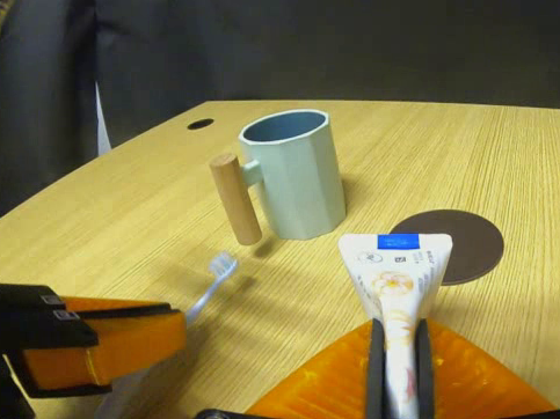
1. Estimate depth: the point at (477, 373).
9 cm
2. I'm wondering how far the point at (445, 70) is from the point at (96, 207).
54 cm
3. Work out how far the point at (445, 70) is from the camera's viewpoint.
44 cm
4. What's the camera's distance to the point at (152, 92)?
86 cm
